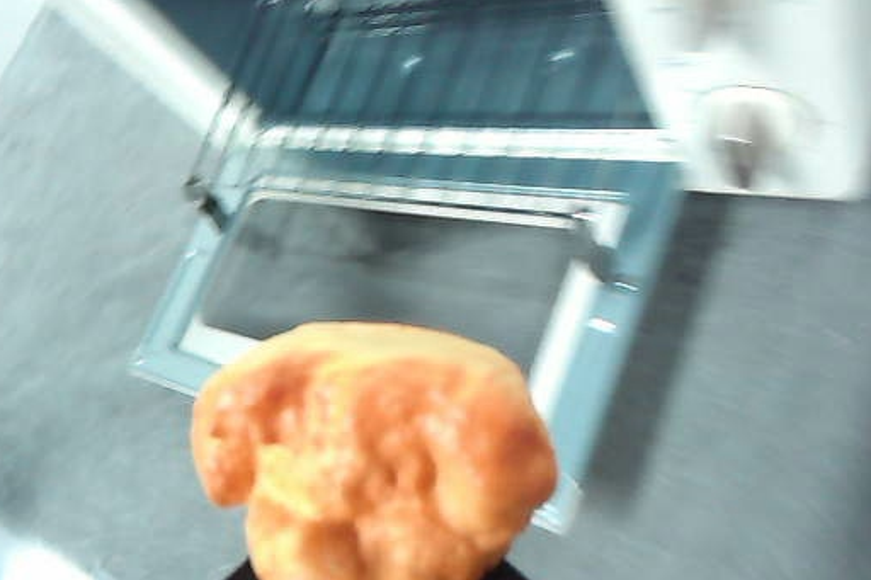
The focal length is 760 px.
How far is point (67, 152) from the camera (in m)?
0.699
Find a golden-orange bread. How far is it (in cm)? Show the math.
Location: (385, 453)
Edge pixels: (195, 421), (499, 558)
Apparent size = sqrt((499 - 195)^2 + (558 - 421)^2) = 333 px
Actual size: about 4.0 cm
Depth = focal length * actual size / apparent size = 760 * 4.0 / 333 = 9.1 cm
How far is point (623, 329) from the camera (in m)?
0.313
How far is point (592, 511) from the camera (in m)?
0.332
